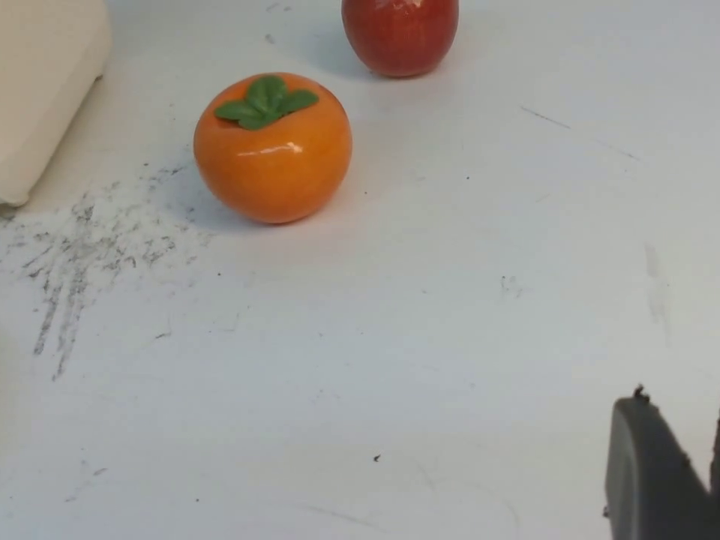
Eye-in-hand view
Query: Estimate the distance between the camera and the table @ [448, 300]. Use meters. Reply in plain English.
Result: Estimated at 0.342 meters.
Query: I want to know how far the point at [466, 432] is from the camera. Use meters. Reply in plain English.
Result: Roughly 0.284 meters from the viewpoint.
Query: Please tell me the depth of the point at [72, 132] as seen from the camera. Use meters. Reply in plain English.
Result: Approximately 0.497 meters.
